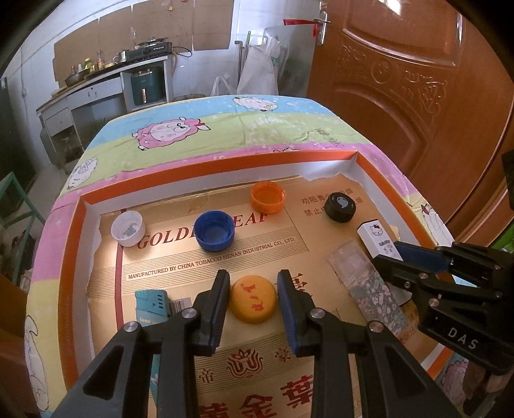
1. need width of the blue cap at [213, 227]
Around 2.9 cm.
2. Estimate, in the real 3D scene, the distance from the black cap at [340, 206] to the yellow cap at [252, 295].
Around 11.1 cm.
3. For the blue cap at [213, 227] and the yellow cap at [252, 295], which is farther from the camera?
The blue cap.
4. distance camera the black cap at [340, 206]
Around 16.4 cm.
